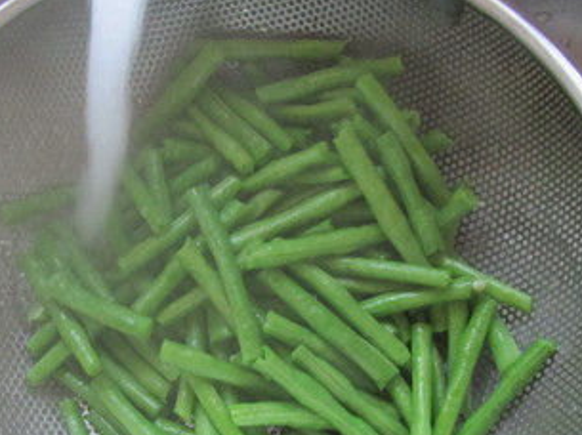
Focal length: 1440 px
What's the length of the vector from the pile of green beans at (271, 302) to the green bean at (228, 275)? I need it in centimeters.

2.5 centimetres.

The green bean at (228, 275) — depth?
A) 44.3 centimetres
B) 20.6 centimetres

A) 44.3 centimetres

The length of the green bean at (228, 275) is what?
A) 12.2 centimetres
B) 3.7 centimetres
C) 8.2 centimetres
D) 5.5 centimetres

D) 5.5 centimetres

